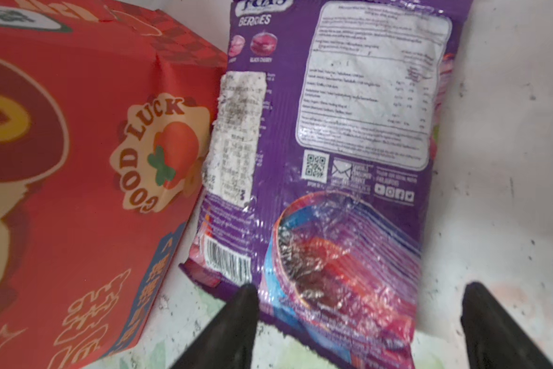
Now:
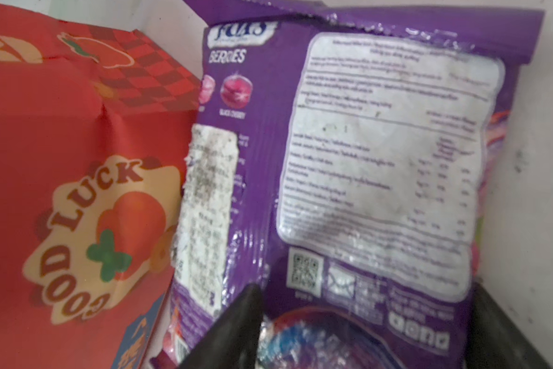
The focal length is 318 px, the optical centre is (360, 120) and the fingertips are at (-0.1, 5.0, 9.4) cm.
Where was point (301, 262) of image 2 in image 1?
[312, 160]
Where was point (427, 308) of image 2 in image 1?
[400, 176]
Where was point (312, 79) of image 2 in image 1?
[323, 31]
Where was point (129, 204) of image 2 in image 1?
[174, 130]
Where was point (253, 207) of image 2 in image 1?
[277, 123]
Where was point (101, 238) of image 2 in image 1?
[156, 151]
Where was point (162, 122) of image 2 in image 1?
[197, 73]
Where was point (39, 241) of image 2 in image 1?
[119, 142]
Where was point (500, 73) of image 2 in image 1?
[449, 27]
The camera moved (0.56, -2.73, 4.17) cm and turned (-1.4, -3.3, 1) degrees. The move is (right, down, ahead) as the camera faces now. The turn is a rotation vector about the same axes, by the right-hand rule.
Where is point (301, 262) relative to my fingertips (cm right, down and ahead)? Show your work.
Match in image 1: (312, 160)
Lens distortion: small
Without the rotation = (312, 160) rotated by (1.4, 3.3, -1) degrees = (331, 153)
Shift in y = 153 - 262 = -109 px
Pixels from centre = 153 - 120 = 33 px
Depth = (focal length * move down - pixels from centre * move ahead) / shift = (318 * (-2.73) - 33 * 4.17) / (-109) = (-868.14 - 137.61) / (-109) = -1005.75 / (-109) = 9.2 cm
Right of the camera ≈ -1.7 cm
Down from the camera ≈ 3.9 cm
From the fingertips = (right, down, depth) - fingertips = (-1.7, 3.9, 9.2) - (-0.1, 5.0, 9.4) = (-1.6, -1.1, -0.2) cm
Between the fingers? maybe
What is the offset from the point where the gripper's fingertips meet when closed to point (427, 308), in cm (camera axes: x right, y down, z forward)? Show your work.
Match in image 1: (400, 176)
Lens distortion: small
Without the rotation = (400, 176) rotated by (1.4, 3.3, -1) degrees = (419, 168)
Shift in y = 168 - 308 = -140 px
Pixels from centre = 168 - 120 = 48 px
Depth = (focal length * move down - pixels from centre * move ahead) / shift = (318 * (-2.73) - 48 * 4.17) / (-140) = (-868.14 - 200.16) / (-140) = -1068.3 / (-140) = 7.6 cm
Right of the camera ≈ 1.6 cm
Down from the camera ≈ 4.2 cm
From the fingertips = (right, down, depth) - fingertips = (1.6, 4.2, 7.6) - (-0.1, 5.0, 9.4) = (1.7, -0.8, -1.8) cm
Between the fingers? maybe
